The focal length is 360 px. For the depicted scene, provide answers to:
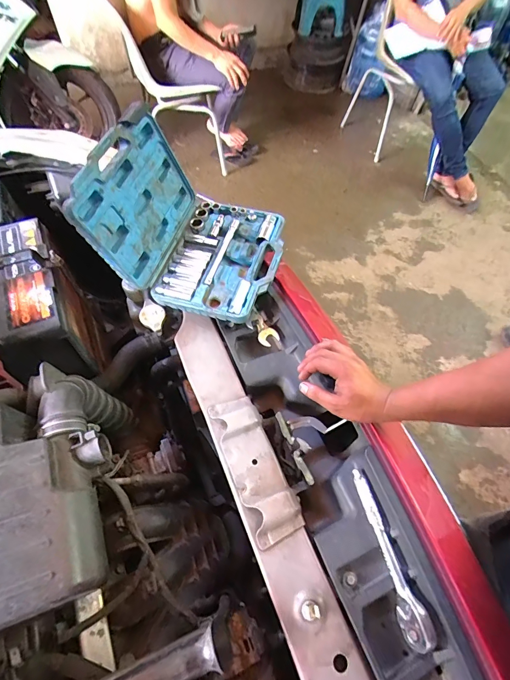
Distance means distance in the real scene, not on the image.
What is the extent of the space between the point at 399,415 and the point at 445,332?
4.197ft

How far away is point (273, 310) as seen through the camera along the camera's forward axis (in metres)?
0.632

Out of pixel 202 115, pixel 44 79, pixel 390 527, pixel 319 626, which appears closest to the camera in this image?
pixel 319 626

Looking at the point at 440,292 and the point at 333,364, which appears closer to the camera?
the point at 333,364

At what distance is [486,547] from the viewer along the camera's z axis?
1.794 ft

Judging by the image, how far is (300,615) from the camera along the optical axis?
41.2cm

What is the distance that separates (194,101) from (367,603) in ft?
6.458

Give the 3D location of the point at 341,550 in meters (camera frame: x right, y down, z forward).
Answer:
(0.108, 0.264, 0.455)

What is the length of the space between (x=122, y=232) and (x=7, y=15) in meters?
1.460

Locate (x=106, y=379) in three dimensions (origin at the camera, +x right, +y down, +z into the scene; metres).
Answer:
(-0.275, 0.074, 0.674)

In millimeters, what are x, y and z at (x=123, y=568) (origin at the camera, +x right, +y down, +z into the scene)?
(-185, 322, 513)

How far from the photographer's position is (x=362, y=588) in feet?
1.444

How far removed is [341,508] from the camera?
1.648 ft

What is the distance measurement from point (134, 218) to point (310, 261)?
1.211 meters

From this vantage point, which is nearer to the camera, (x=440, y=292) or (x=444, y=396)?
(x=444, y=396)

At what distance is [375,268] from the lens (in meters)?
1.721

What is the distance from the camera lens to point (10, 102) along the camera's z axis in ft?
5.139

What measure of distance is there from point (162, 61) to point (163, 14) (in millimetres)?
188

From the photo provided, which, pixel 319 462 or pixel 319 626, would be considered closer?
pixel 319 626

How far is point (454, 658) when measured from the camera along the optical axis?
0.398 metres

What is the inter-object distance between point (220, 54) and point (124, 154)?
130.3 centimetres

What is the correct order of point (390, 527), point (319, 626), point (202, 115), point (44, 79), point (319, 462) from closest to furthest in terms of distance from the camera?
point (319, 626), point (390, 527), point (319, 462), point (44, 79), point (202, 115)

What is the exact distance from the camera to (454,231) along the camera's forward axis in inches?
76.00
